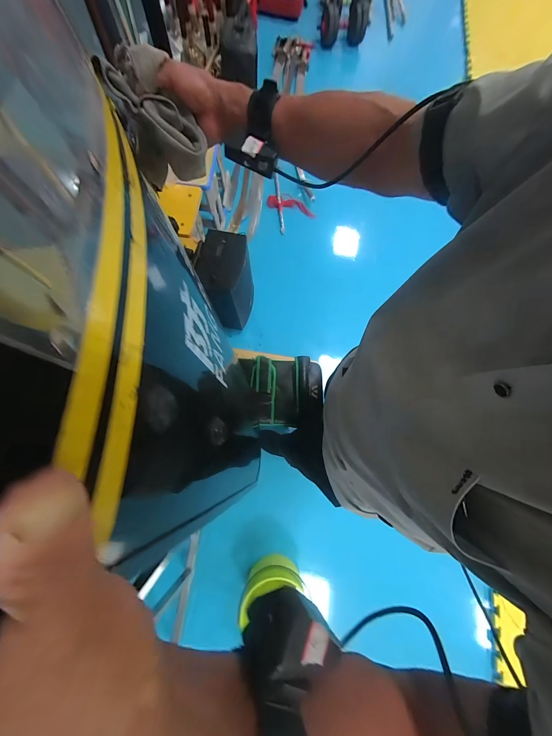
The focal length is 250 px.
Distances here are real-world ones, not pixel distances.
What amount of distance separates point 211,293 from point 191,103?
0.877 m

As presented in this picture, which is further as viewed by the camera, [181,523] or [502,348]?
[181,523]

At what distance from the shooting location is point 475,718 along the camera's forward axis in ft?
0.549

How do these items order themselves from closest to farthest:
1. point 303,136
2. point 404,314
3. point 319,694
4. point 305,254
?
1. point 319,694
2. point 404,314
3. point 303,136
4. point 305,254

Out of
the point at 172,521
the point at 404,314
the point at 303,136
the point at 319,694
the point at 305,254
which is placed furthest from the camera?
the point at 305,254

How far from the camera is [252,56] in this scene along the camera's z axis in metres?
1.815

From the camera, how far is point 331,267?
1782 millimetres

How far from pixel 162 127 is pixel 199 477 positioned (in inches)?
26.49

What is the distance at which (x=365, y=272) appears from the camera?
1.886 m

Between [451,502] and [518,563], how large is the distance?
42mm

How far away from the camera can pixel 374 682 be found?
18.5 centimetres

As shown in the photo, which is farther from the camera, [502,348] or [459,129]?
[459,129]

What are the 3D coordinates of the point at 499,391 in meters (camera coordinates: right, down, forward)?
(0.152, 0.016, 0.172)

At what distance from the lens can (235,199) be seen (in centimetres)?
151.7

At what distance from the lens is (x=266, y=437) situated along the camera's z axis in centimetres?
73.7

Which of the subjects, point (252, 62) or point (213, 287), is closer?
point (213, 287)

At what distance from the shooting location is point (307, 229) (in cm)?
160.5

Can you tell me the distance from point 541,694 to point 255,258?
1.746 meters

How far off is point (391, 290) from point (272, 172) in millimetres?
1698

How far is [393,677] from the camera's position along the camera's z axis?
197 mm

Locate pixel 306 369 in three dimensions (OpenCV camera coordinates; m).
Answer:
(0.093, 0.006, 0.774)

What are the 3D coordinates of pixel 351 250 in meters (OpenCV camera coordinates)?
(0.508, -0.788, 1.705)

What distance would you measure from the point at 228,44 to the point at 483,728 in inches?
116.83
